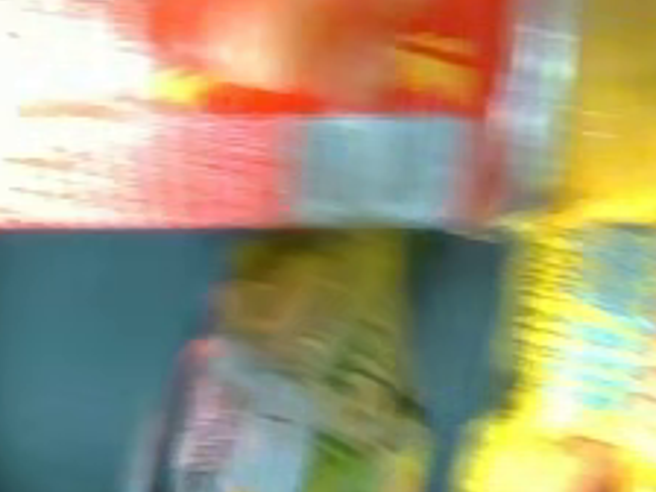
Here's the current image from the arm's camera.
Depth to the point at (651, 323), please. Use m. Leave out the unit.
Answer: 0.181
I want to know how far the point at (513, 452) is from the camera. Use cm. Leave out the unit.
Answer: 18.6
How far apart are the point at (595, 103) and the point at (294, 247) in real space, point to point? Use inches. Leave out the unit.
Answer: 2.2
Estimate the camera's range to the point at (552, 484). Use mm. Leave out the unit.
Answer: 178
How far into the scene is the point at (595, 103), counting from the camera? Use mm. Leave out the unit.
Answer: 166
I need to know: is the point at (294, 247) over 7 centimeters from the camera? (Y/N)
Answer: Y
